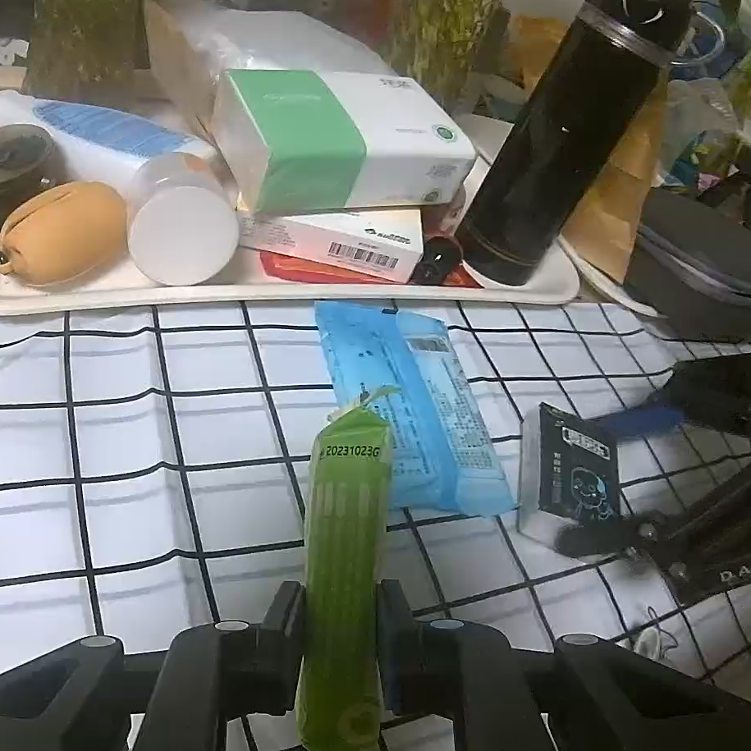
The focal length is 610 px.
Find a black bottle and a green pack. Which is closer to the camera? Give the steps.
Black bottle: at (570, 132), depth ≈ 31.4 cm
Green pack: at (345, 567), depth ≈ 13.8 cm
Compare the depths: 13.8 < 31.4
Closer to the camera: green pack
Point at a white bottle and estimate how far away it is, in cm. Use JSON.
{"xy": [102, 144], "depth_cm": 29.3}
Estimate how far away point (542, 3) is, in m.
0.800
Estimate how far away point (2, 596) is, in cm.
19.2
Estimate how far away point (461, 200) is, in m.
0.385
